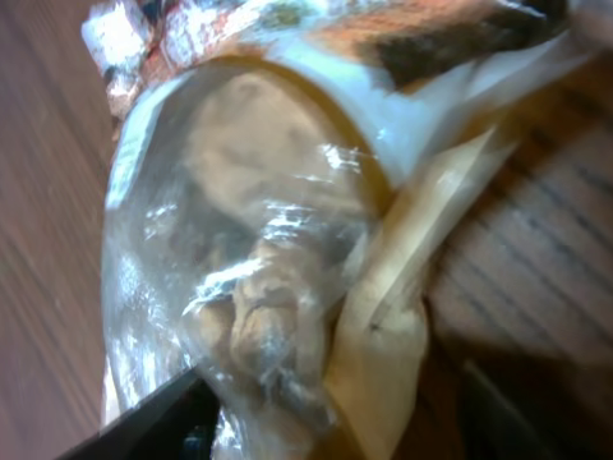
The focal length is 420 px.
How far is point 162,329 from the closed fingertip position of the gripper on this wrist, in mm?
45

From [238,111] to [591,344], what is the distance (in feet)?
0.300

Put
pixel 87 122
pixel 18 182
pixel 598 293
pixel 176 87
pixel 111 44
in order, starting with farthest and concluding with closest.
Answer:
1. pixel 18 182
2. pixel 87 122
3. pixel 111 44
4. pixel 176 87
5. pixel 598 293

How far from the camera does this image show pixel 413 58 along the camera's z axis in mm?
88

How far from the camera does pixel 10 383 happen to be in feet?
0.908

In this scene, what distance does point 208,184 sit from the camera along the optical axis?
0.097 m

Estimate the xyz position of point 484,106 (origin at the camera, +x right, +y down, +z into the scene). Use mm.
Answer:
(37, -25, 82)

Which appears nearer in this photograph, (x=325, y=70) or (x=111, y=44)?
(x=325, y=70)

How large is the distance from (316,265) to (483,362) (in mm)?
48

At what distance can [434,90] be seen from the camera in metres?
0.085

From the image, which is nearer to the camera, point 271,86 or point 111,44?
point 271,86

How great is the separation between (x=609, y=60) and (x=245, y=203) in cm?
7.9

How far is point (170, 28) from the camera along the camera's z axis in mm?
137

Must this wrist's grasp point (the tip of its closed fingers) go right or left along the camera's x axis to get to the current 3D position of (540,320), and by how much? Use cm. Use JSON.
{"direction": "right", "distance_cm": 4.4}

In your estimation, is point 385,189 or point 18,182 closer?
point 385,189

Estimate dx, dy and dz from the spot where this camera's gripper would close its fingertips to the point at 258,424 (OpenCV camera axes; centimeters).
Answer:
(-1.7, 0.5, -0.9)

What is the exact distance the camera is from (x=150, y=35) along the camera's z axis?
14.7cm

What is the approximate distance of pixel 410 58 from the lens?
0.089 meters

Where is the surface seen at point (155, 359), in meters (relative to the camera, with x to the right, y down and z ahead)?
(-0.039, 0.034, 0.112)

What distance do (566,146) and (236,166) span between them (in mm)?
71

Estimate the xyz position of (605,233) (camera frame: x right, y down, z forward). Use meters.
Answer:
(0.060, 0.001, 0.079)

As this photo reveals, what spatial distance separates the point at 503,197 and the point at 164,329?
0.086 meters

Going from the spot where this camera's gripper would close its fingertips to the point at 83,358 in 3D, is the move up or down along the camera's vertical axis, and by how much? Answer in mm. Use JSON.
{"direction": "down", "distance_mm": 30}

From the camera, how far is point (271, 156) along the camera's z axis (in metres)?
0.091

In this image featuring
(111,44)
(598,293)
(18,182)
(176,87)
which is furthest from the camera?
(18,182)

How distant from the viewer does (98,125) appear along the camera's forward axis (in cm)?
18.5

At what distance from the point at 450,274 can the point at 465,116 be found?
38 mm
